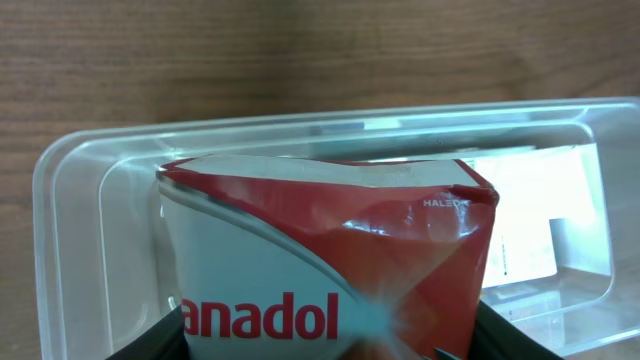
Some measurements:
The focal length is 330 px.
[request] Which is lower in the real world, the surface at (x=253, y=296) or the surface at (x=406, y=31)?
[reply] the surface at (x=406, y=31)
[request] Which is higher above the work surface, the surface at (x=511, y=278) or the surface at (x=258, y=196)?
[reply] the surface at (x=258, y=196)
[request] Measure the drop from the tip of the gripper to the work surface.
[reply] about 14.6 centimeters
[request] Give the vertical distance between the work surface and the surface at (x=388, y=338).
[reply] about 18.1 centimeters
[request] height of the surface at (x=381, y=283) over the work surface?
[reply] about 18.2 centimeters
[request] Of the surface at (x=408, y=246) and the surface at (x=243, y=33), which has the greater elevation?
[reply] the surface at (x=408, y=246)
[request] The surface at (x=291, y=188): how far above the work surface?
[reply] about 17.8 centimeters
